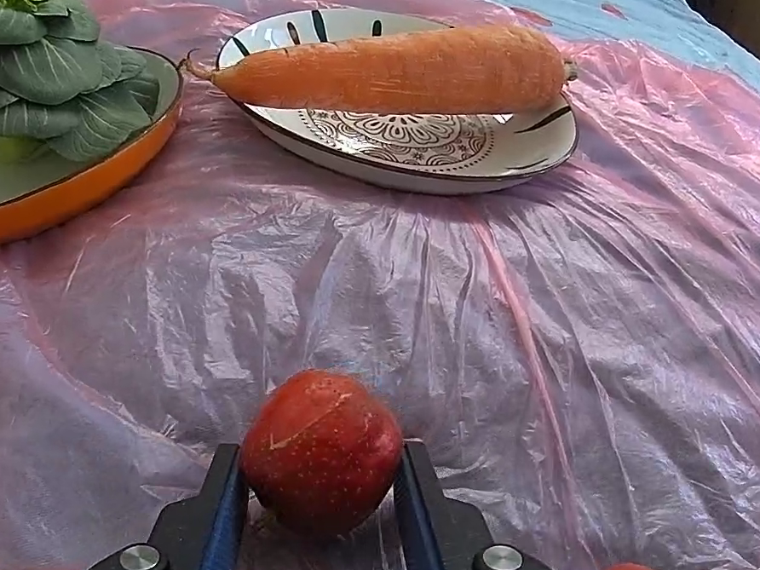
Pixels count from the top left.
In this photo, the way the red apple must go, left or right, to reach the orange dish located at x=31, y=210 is left.
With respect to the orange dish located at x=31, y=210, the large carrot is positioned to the right in the frame.
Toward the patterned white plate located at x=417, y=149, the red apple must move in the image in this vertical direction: up.
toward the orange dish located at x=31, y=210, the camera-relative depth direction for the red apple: farther
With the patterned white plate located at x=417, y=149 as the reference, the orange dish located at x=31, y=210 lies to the left in the picture.
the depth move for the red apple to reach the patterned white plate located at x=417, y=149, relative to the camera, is farther
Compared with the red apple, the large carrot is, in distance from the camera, farther.
